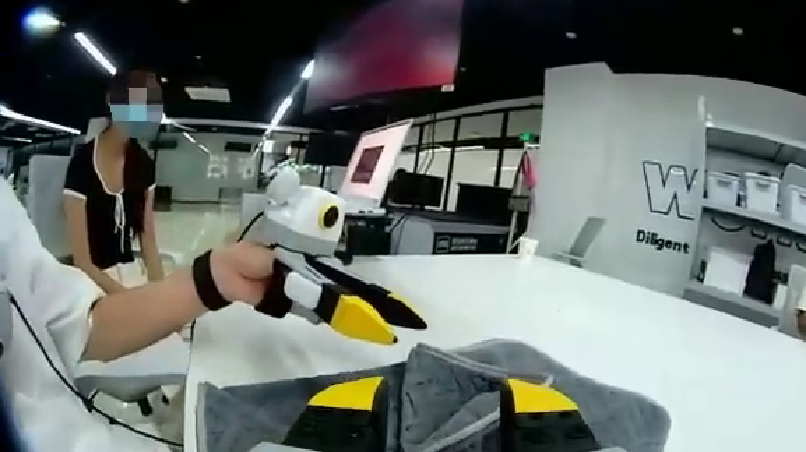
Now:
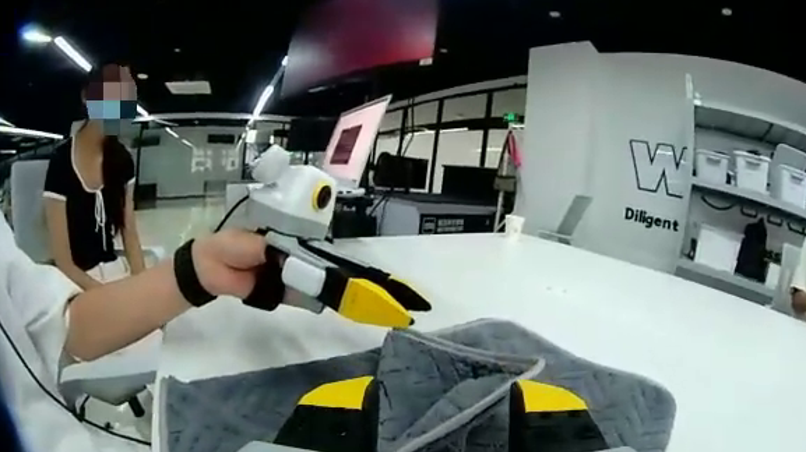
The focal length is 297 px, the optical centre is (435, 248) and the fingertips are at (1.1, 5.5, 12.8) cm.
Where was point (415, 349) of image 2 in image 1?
[437, 364]
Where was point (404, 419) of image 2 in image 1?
[428, 425]
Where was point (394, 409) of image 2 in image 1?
[419, 417]
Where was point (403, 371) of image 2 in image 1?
[425, 384]
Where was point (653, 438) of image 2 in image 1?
[647, 449]
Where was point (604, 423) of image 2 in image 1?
[600, 432]
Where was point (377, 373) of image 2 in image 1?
[403, 385]
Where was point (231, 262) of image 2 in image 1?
[245, 273]
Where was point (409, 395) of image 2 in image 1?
[431, 405]
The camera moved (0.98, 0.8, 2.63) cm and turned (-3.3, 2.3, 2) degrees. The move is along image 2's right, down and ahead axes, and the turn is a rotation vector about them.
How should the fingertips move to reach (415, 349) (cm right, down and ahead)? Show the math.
Match in image 1: (437, 364)
Lens distortion: small
Corrected for the turn = (437, 364) rotated by (3.3, -2.3, -2) degrees = (429, 345)
Shift in x = 429 - 415 = 14 px
Pixels from centre = 429 - 435 = -6 px
Depth = (focal length * move right - pixels from centre * move ahead) / shift = (297 * 0.98 - (-6) * 2.63) / 14 = (291.06 - (-15.78)) / 14 = 306.84 / 14 = 21.9 cm
Right of the camera: about -1.5 cm
Down from the camera: about 7.8 cm
Offset = (right, down, depth) - fingertips = (-1.5, 7.8, 21.9) - (1.1, 5.5, 12.8) = (-2.6, 2.3, 9.1) cm
Between the fingers? no
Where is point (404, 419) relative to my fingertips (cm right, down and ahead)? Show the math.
Match in image 1: (428, 425)
Lens distortion: too large to triangulate
Estimated depth: about 16.1 cm
Right of the camera: about -1.9 cm
Down from the camera: about 10.6 cm
Offset = (right, down, depth) - fingertips = (-1.9, 10.6, 16.1) - (1.1, 5.5, 12.8) = (-3.0, 5.1, 3.3) cm
Between the fingers? no
